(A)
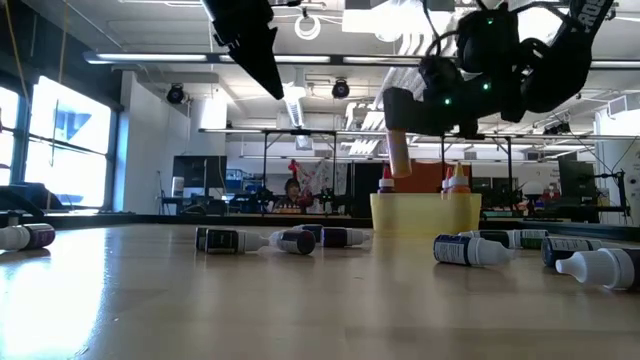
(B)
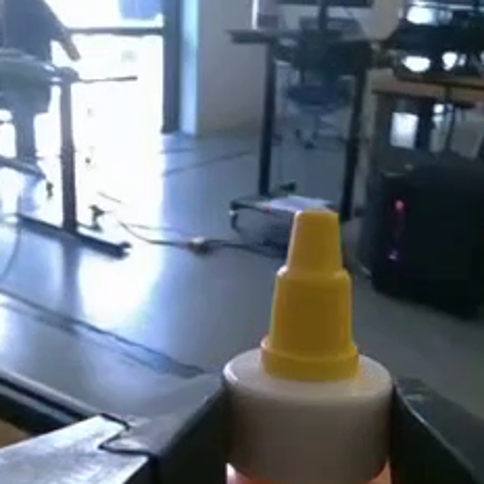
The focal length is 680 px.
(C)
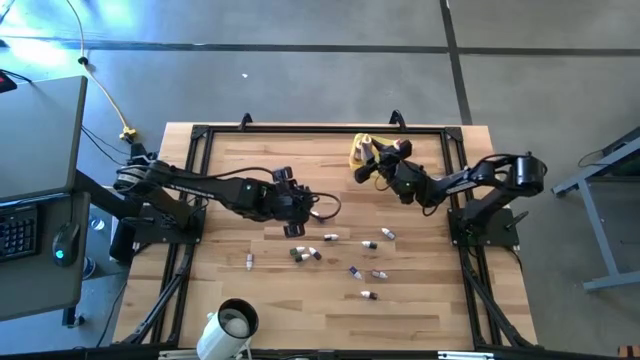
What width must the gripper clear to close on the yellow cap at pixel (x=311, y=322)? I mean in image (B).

1.1 centimetres

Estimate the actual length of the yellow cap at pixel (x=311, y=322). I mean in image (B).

2.5 centimetres

